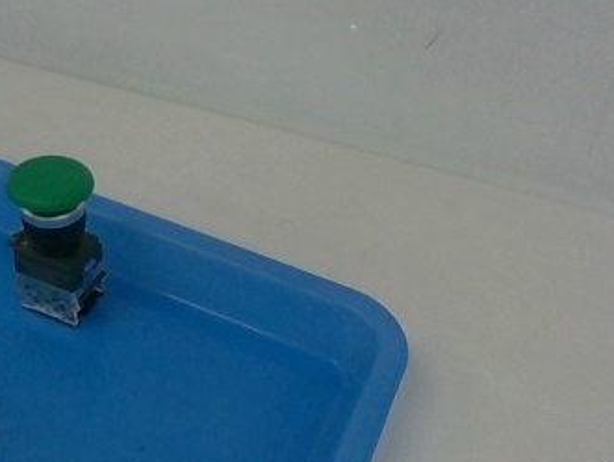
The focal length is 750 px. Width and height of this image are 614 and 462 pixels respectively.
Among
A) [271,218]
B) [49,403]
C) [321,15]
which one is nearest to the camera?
[49,403]

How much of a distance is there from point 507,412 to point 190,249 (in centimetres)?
17.1

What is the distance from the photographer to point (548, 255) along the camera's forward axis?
1.528ft

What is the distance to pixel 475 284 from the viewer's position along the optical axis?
43.2cm

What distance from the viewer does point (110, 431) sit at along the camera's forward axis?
0.31 meters

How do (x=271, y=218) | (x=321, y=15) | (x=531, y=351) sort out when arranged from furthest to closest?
(x=321, y=15) → (x=271, y=218) → (x=531, y=351)

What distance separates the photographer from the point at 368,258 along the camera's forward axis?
43.5cm

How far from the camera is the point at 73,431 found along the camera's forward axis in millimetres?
309

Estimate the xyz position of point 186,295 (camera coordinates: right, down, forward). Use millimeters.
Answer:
(-62, 33, 377)

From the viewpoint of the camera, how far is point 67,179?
0.32 metres

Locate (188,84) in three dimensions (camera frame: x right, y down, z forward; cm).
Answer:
(-8.8, -10.5, 55.7)

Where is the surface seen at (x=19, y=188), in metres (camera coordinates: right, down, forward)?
(-0.123, -0.018, 0.315)

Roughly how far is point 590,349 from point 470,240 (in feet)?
0.32

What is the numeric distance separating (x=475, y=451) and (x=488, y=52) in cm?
27.3

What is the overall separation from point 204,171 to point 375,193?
0.356 ft

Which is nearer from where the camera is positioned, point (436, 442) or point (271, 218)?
point (436, 442)

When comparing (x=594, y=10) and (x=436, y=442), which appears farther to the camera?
(x=594, y=10)

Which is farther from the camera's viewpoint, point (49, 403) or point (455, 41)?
point (455, 41)

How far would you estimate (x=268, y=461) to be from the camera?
315mm

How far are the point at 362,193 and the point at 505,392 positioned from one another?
16.6 cm

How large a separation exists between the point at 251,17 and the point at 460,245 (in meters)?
0.21

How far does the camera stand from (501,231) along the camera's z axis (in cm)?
47.8

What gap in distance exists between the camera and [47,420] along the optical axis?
0.31 m
